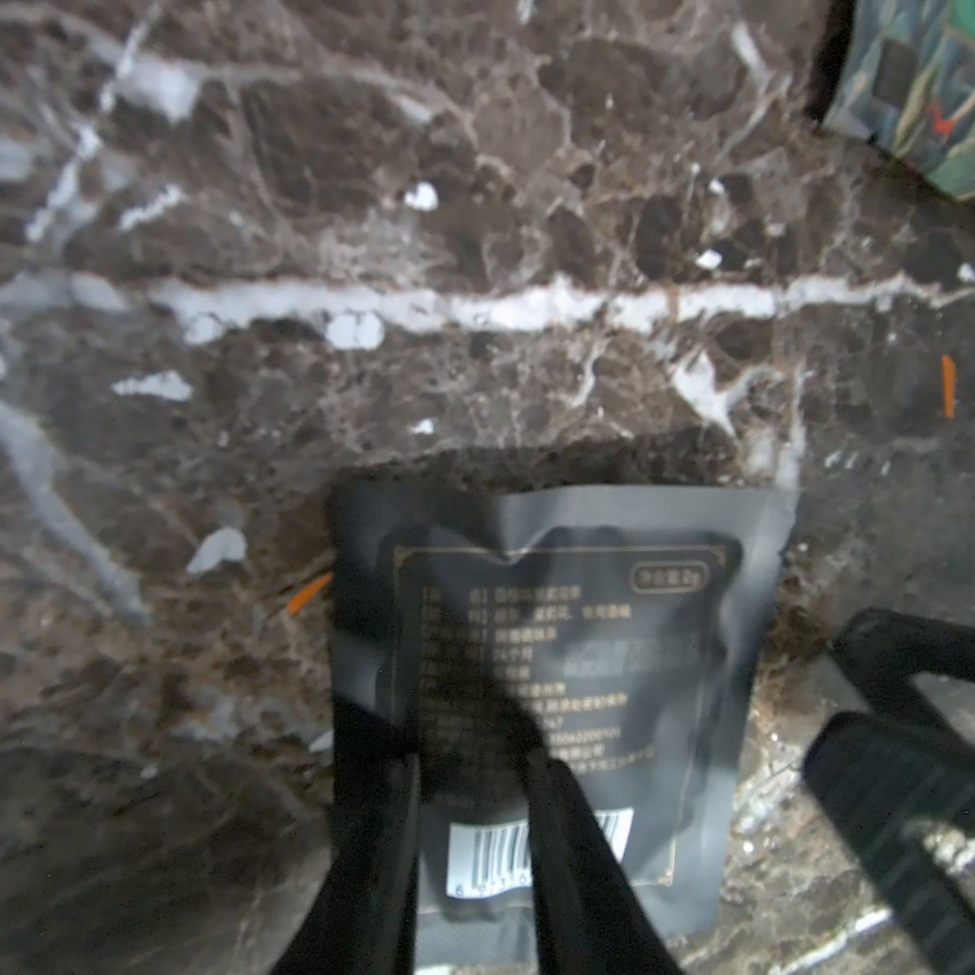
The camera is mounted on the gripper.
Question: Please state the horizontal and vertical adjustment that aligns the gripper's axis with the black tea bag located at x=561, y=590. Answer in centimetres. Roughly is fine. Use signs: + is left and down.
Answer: [-2, -3]

